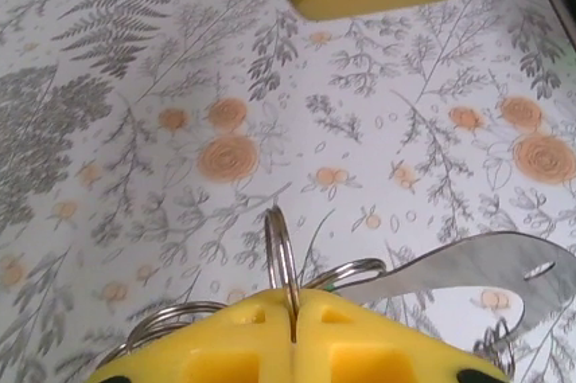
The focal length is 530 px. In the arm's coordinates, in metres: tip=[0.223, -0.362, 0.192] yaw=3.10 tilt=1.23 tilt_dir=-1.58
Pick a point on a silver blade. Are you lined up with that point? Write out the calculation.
Silver blade: at (543, 273)
Spot straight below the gripper: below the image
Offset right in the image ≈ 0.120 m
Offset up in the image ≈ 0.096 m
Image right, in the arm's axes = (cos(yaw), sin(yaw)) = (cos(3.10), sin(3.10)) = (-0.999, 0.042)
Image up, in the arm's axes = (-sin(yaw), cos(yaw)) = (-0.042, -0.999)
Move = offset right × image right + offset up × image up = 0.120 × (-0.999, 0.042) + 0.096 × (-0.042, -0.999) = (-0.124, -0.091) m
New position = tip + move = (0.223, -0.362) + (-0.124, -0.091) = (0.099, -0.453) m
Length of the move = √((-0.124)² + (-0.091)²) = 0.154 m
Lined up (within 0.02 m)? 0.154 ≥ 0.02, so no
